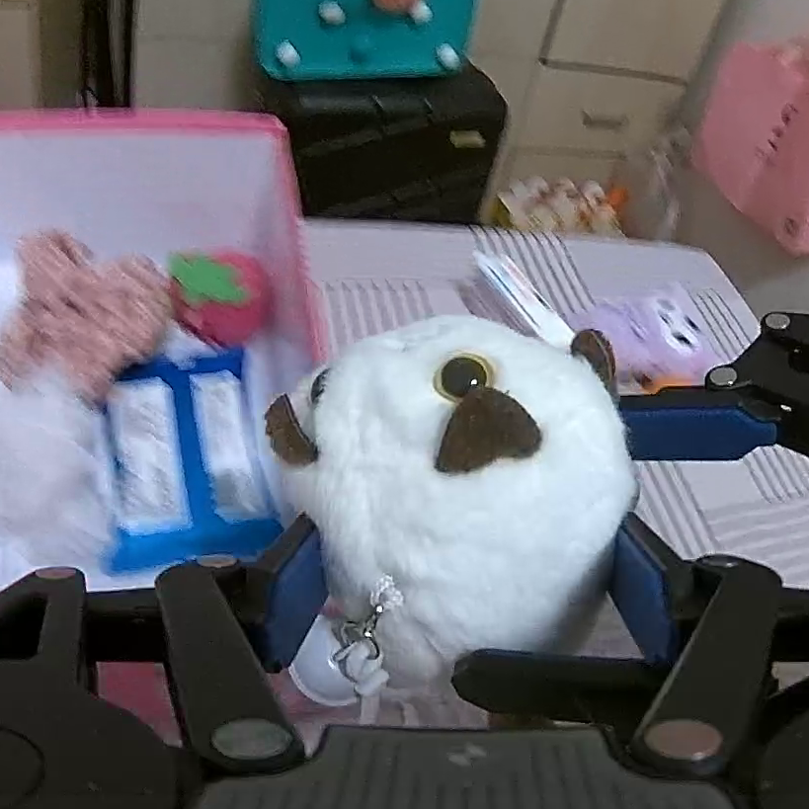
For the round white plush toy versus the black suitcase at pixel (x=396, y=140) in the camera frame, the vertical direction is down.
Against the red strawberry plush, in depth from the camera, the round white plush toy is closer.
Vertical direction in the photo, the pink knitted heart to the blue-and-white packet: down.
To reach the round white plush toy, the striped table cover at pixel (x=752, y=496) would have to move horizontally in the image, toward the left.
For the pink knitted heart versus the striped table cover at pixel (x=752, y=496) in the camera frame, the vertical direction is up.
With respect to the pink knitted heart, the black suitcase at pixel (x=396, y=140) is positioned to the right in the frame.
The red strawberry plush is the target; the vertical direction the round white plush toy needs to travel in the image is up.
direction to move the black suitcase at pixel (x=396, y=140) to reach the red strawberry plush, left or right: left
